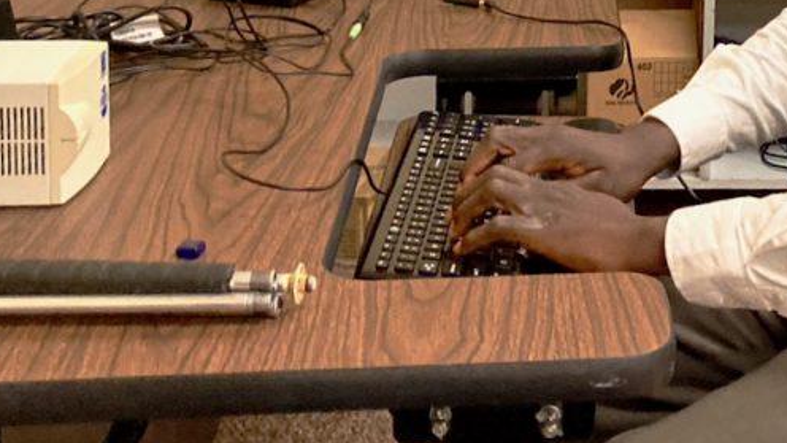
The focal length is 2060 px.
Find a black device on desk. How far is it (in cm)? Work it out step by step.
Location: (430, 205)
Opposite edges: (430, 277), (438, 111)
Size in pixels = √((438 - 430)² + (277 - 111)²) = 166 px
Physical size ≈ 15.4 cm
Depth = focal length · physical size / size in pixels = 2060 · 15.4 / 166 = 191.1 cm
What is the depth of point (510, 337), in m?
1.586
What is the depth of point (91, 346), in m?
1.557
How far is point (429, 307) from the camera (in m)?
1.619
